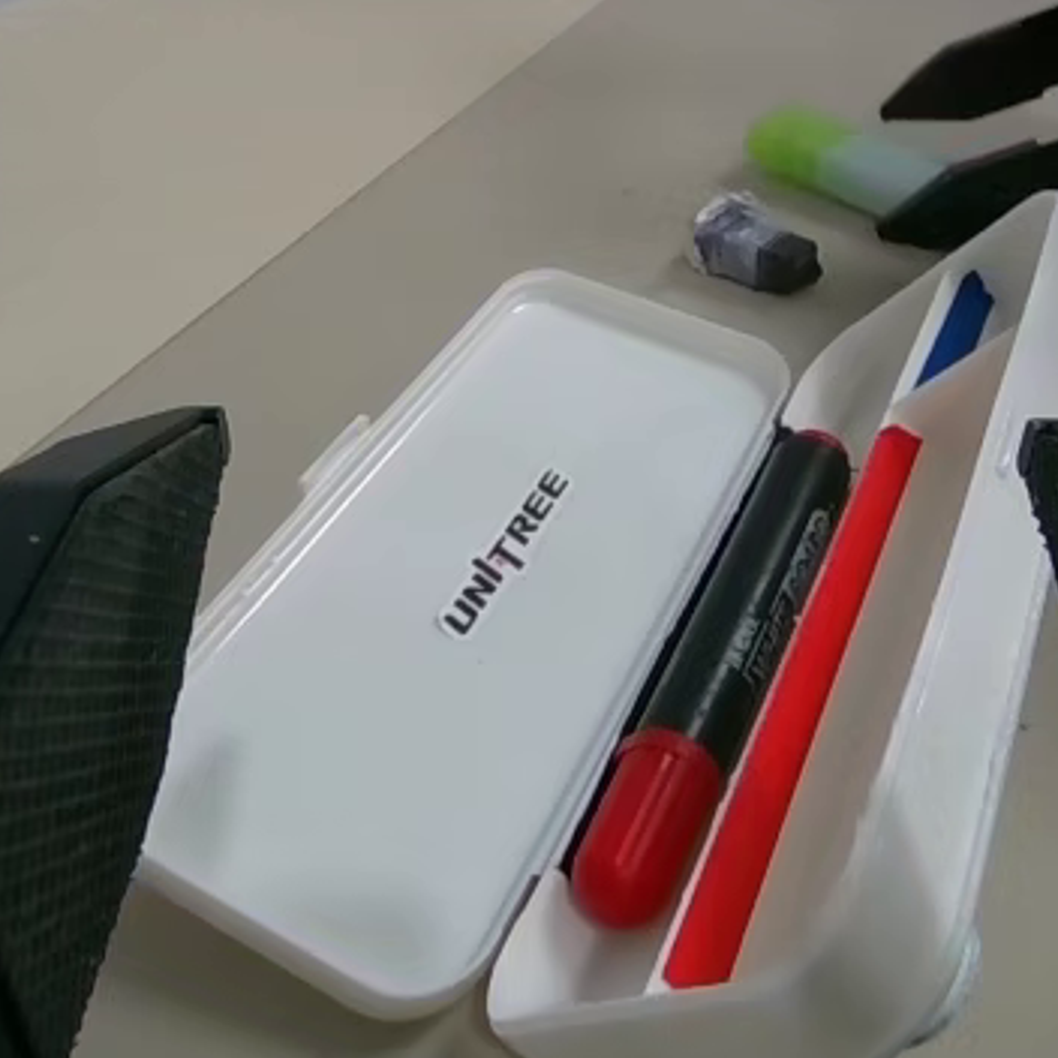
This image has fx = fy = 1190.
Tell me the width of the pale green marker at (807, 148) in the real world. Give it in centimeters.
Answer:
2.5 centimeters, roughly.
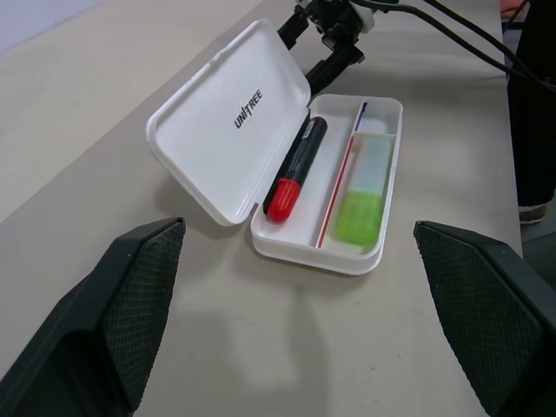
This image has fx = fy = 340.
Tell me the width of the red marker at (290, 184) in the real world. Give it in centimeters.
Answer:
1.7 centimeters, roughly.
